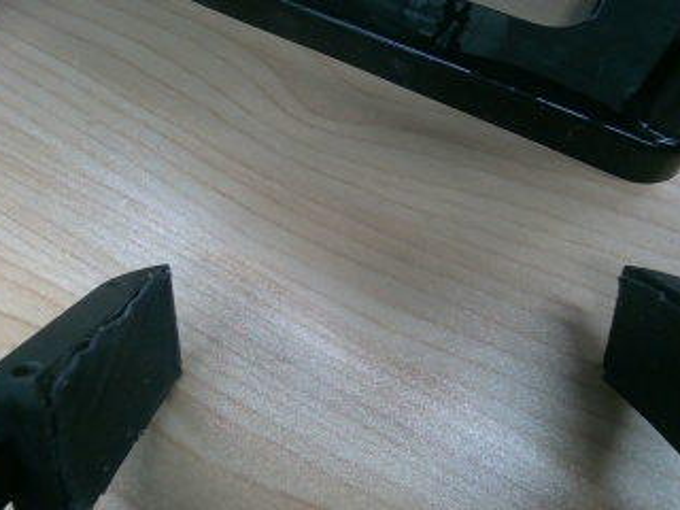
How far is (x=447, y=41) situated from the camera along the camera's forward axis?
12.4cm

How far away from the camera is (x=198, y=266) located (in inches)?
4.30

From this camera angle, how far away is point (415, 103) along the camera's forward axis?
131mm

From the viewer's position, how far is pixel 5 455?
53 millimetres

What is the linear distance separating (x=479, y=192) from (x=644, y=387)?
5.8cm

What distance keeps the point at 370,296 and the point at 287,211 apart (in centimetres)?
3.0

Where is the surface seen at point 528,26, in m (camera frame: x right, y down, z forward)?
(0.051, -0.062, 0.122)

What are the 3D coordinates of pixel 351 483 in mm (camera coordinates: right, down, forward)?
(2, 43, 87)

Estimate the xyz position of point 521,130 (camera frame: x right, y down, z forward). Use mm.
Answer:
(49, -34, 123)

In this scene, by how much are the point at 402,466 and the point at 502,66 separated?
10.0 cm

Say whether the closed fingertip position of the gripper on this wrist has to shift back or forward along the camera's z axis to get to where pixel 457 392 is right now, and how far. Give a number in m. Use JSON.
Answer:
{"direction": "back", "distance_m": 0.018}

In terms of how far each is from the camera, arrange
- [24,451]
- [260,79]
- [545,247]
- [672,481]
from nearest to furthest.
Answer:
[24,451] < [672,481] < [545,247] < [260,79]

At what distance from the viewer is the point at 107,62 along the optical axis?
14.2 cm

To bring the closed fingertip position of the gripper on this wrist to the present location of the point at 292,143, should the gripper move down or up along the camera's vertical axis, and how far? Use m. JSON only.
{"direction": "up", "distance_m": 0.037}

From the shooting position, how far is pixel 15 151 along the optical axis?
0.126 metres

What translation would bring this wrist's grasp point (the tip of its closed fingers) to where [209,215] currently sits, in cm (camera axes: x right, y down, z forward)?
(-4.4, -1.6, 0.3)

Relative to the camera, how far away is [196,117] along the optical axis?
131 millimetres

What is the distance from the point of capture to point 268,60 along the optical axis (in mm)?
141

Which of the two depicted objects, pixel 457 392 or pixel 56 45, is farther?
pixel 56 45

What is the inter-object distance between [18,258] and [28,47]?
0.253 ft

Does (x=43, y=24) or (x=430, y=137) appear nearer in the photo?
(x=430, y=137)

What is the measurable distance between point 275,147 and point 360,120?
0.082ft

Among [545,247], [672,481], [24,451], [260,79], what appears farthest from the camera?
[260,79]

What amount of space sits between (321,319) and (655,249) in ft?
0.266

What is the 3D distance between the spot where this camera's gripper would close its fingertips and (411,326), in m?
0.015

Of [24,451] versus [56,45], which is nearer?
[24,451]

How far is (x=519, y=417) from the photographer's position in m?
0.092
